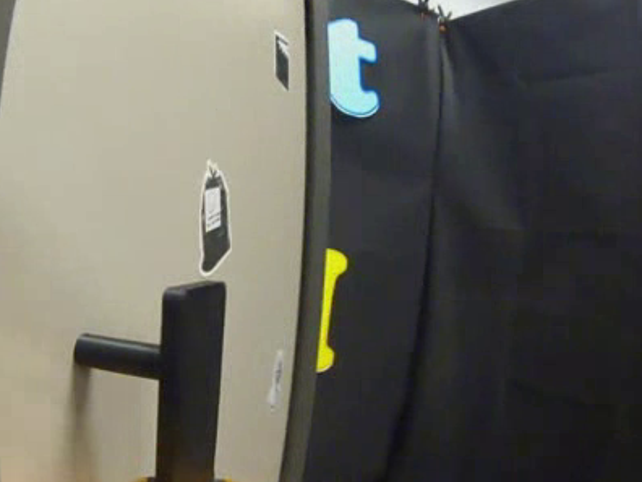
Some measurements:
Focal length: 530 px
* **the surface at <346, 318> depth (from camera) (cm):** 109.9
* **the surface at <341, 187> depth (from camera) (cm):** 109.2
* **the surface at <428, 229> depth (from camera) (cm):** 122.7
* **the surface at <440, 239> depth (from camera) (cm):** 124.6
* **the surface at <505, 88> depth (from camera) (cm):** 117.0
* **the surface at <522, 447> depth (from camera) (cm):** 101.4
